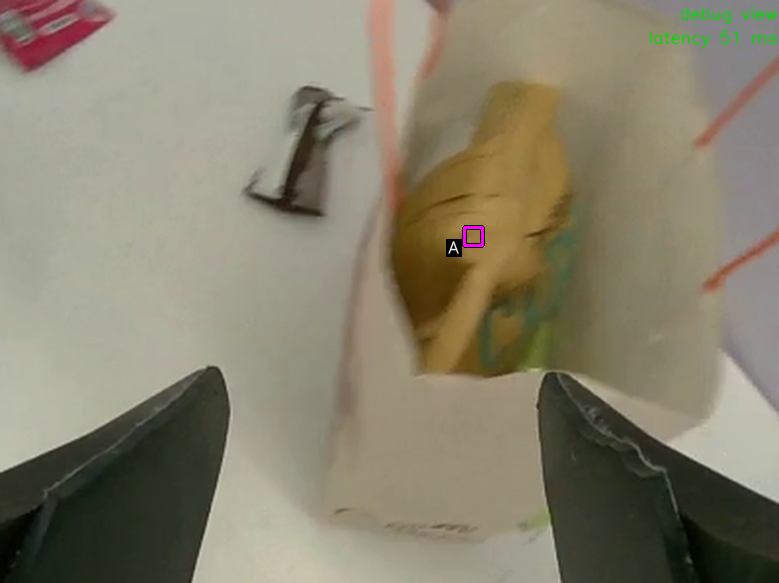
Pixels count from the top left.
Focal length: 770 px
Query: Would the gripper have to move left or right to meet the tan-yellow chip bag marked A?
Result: right
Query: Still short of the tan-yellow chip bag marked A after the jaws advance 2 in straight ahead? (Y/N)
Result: Y
